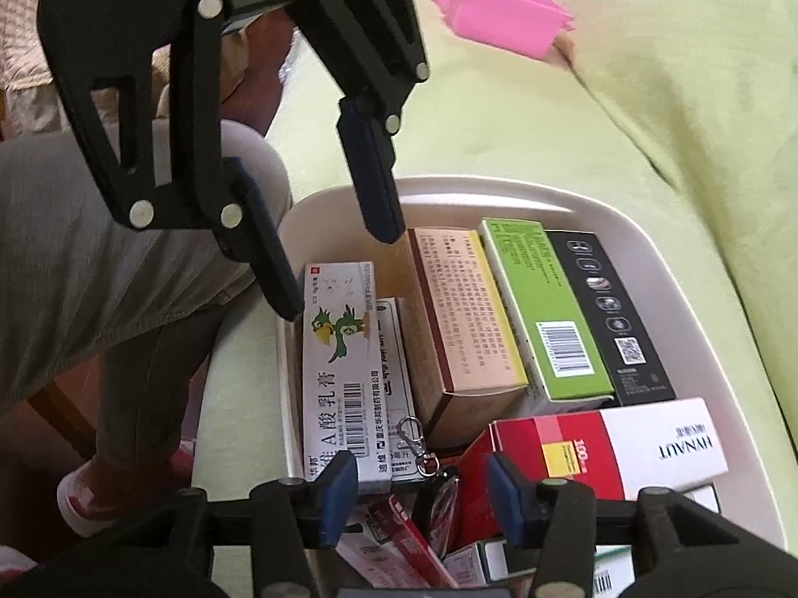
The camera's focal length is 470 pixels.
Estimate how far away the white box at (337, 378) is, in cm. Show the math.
True span ~ 3.8 cm
Opposite edges: (302, 380), (381, 376)
Span in pixels = sqrt((381 - 302)**2 + (380 - 376)**2) = 79 px
Depth = focal length * true span / span in pixels = 470 * 3.8 / 79 = 22.6 cm
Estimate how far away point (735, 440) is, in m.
0.211
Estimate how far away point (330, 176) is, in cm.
43.0
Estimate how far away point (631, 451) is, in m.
0.199
